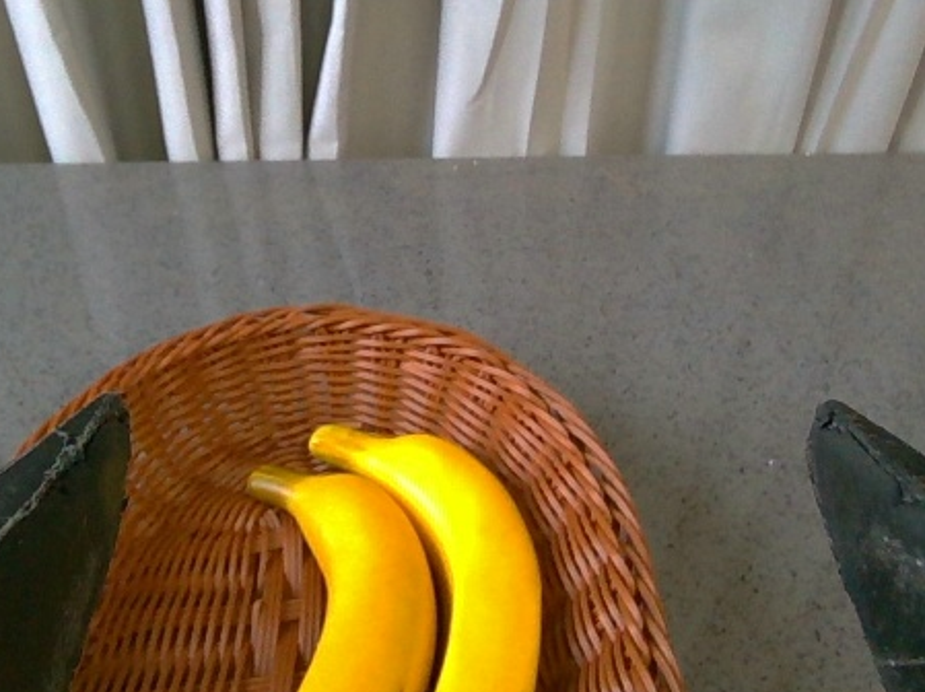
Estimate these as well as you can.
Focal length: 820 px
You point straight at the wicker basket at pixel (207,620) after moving 84 mm to the left and 218 mm down.
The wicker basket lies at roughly 317 mm from the camera.
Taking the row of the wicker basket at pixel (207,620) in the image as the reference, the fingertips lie above it.
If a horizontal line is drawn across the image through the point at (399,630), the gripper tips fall above it.
